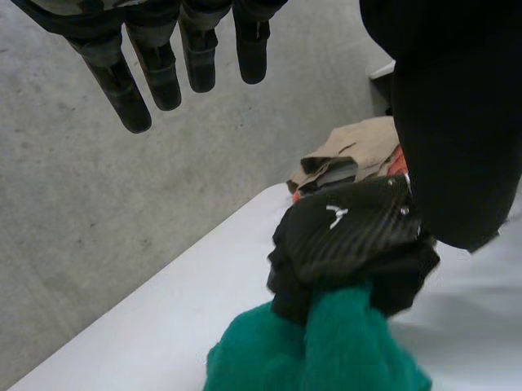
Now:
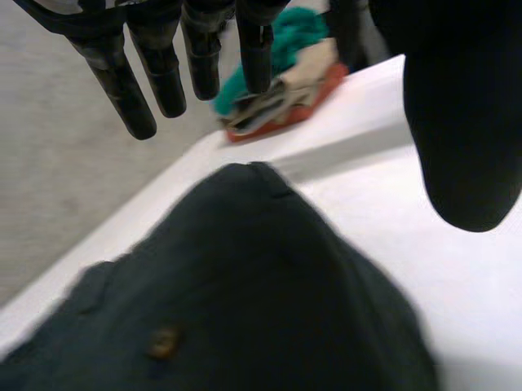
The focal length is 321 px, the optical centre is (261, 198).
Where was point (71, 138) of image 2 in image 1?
[156, 184]
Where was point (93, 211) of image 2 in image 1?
[163, 250]
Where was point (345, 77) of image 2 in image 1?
hidden
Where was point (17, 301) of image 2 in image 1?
[94, 330]
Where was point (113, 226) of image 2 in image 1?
[181, 270]
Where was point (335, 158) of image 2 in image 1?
hidden
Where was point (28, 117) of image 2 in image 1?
[126, 164]
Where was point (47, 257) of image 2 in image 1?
[121, 289]
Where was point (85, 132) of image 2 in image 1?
[168, 178]
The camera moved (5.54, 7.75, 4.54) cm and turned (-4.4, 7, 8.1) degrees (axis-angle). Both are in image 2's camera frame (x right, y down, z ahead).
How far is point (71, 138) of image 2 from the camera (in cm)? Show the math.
Same point in image 1: (156, 184)
Lens distortion: small
Without the rotation = (156, 184) rotated by (4.4, -7, -8.1) degrees = (107, 177)
Shift in y = 177 − 138 = 39 px
Pixels from centre = 177 − 198 = -21 px
Depth = (focal length × move down − pixels from centre × move ahead) / shift = (321 × 7.75 − (-21) × 4.54) / 39 = (2487.75 − (-95.34)) / 39 = 2583.09 / 39 = 66.2 cm
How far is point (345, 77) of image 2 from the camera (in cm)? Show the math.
Same point in image 1: hidden, so can't triangulate
Depth by eye ≈ 67.4 cm
